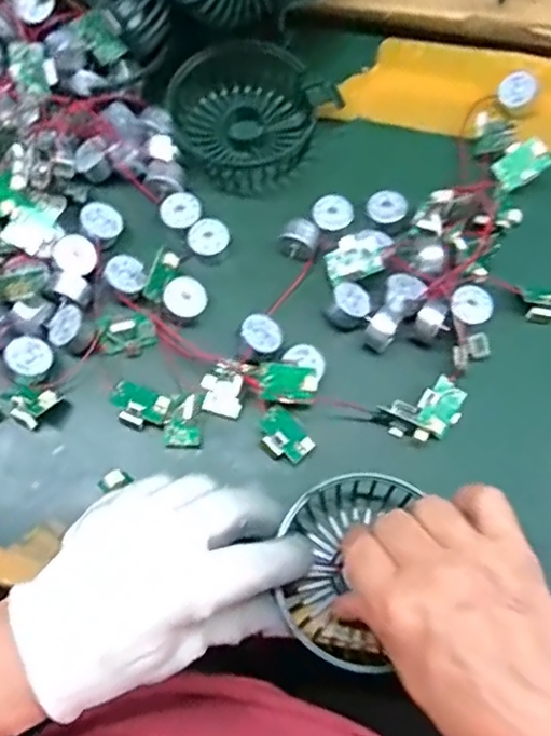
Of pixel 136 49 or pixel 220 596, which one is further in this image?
pixel 136 49

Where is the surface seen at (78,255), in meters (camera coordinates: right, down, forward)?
(-0.113, -0.065, 0.384)

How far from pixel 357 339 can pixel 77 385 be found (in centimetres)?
16.0

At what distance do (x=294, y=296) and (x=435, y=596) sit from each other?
0.197 meters

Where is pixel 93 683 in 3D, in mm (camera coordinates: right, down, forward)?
(-71, 122, 251)

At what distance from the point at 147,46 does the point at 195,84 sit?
3.5 cm

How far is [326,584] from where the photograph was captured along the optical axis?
0.324m

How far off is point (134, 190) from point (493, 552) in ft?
0.966

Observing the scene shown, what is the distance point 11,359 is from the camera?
0.357 metres

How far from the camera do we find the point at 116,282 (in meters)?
0.370

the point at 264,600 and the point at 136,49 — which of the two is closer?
the point at 264,600

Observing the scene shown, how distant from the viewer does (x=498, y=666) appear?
0.228m

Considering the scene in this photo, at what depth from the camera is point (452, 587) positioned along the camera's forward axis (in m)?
0.238

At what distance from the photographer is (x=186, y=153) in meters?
0.405

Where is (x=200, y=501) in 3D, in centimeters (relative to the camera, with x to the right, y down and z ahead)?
(-3.2, 5.8, 28.1)

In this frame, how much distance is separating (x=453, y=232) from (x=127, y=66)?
22.2 centimetres

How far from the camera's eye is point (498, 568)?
0.244 m

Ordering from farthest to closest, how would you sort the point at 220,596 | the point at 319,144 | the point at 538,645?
the point at 319,144, the point at 220,596, the point at 538,645

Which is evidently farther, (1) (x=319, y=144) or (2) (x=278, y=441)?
(1) (x=319, y=144)

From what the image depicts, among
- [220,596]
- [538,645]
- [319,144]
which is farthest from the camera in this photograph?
[319,144]

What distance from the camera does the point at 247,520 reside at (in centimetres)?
28.0

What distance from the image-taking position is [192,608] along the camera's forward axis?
0.839ft

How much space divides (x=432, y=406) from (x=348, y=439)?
54 millimetres
